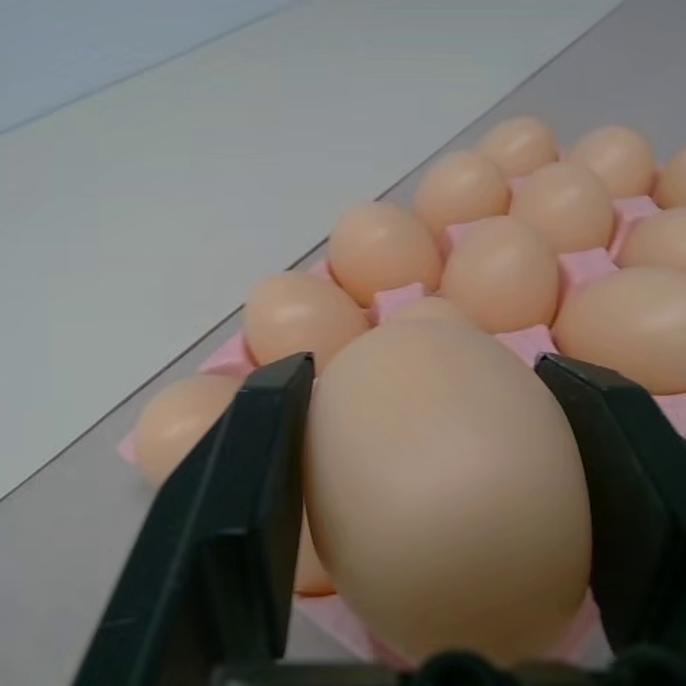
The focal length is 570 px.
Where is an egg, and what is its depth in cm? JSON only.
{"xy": [448, 500], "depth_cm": 6.7}
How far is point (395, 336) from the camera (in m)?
0.086
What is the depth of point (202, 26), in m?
0.547
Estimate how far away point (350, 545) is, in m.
0.073
